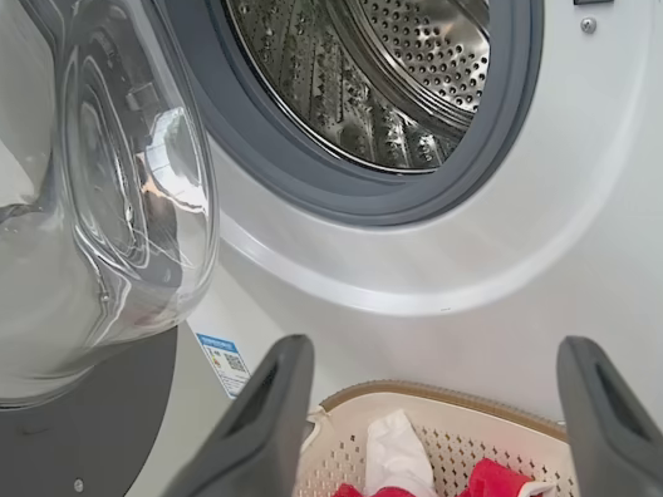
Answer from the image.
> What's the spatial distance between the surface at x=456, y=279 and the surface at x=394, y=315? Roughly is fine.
Roughly 7 centimetres.
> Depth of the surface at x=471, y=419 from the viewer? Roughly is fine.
I'd estimate 53 centimetres.
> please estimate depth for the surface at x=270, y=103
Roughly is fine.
Roughly 58 centimetres from the viewpoint.
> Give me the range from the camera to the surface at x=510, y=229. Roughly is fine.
43 centimetres, roughly.
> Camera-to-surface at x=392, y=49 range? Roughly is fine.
About 73 centimetres from the camera.
